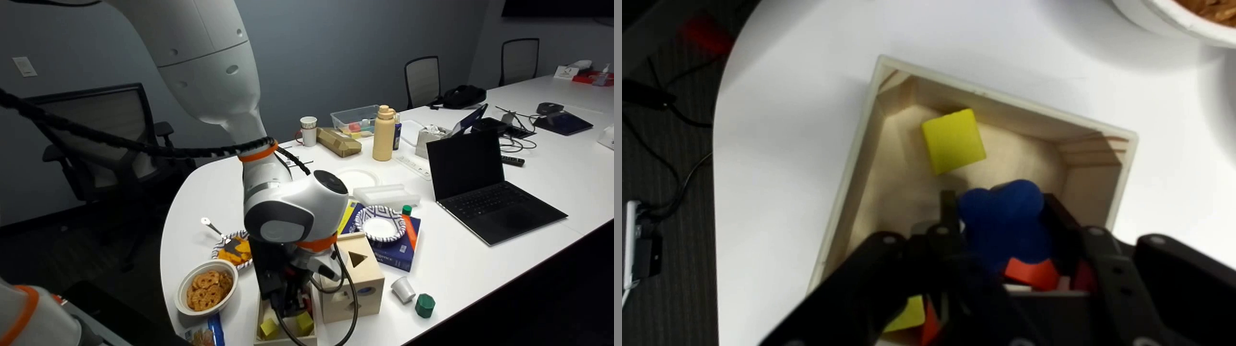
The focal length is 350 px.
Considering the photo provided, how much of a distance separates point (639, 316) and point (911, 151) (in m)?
1.144

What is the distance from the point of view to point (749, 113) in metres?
0.221

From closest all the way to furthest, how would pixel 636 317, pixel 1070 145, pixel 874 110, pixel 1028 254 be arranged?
pixel 1028 254
pixel 874 110
pixel 1070 145
pixel 636 317

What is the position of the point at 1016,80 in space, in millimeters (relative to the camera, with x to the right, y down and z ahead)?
(55, -62, 230)

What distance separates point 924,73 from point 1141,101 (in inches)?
6.23

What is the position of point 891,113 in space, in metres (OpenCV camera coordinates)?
(-0.025, -0.037, 0.218)

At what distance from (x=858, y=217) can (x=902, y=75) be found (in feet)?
0.322

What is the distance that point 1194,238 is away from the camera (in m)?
0.233

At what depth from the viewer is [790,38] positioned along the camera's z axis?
223 millimetres

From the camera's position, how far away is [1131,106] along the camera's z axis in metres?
0.233

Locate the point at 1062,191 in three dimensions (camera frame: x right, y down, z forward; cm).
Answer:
(8.5, 1.1, 22.8)

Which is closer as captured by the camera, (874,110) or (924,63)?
(874,110)

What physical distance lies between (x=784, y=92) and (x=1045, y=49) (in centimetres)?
17.1

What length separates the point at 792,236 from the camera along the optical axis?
0.221m

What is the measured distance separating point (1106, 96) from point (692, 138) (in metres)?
1.062

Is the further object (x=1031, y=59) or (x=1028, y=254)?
(x=1031, y=59)

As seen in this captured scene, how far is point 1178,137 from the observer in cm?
23.4

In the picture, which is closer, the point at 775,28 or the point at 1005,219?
the point at 1005,219

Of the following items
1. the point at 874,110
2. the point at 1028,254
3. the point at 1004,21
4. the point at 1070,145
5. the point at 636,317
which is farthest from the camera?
the point at 636,317

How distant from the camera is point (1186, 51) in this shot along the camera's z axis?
0.775 ft

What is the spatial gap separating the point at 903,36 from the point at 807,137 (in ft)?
0.292

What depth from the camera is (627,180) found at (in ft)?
3.133

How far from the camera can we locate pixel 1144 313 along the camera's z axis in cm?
7.8
